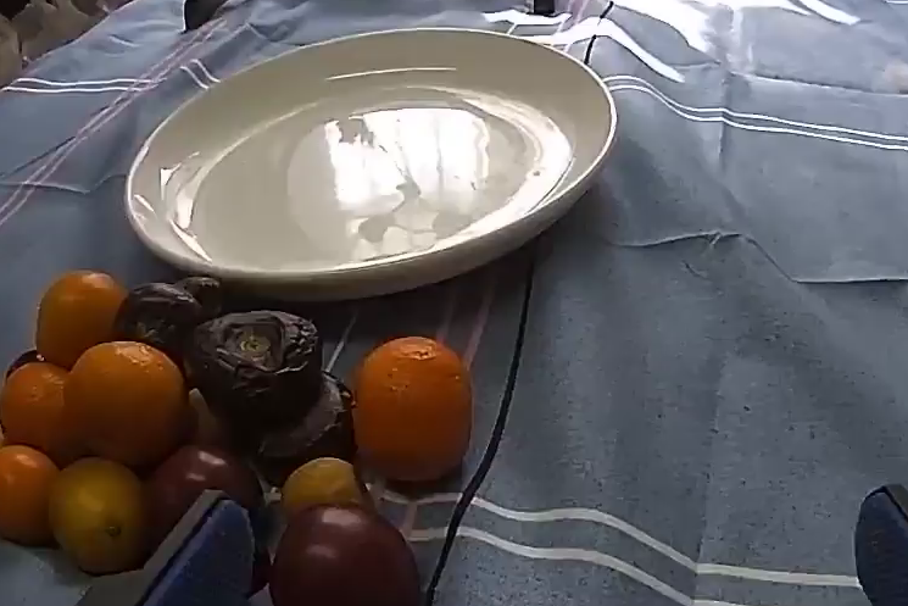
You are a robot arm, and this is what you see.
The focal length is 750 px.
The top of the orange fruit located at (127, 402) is 4.7 cm above the tabletop.
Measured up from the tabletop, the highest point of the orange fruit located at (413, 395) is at 3.4 cm.
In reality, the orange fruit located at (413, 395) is 3.7 cm wide.
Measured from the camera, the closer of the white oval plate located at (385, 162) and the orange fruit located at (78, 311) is the orange fruit.
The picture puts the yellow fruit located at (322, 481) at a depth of 21.4 cm.
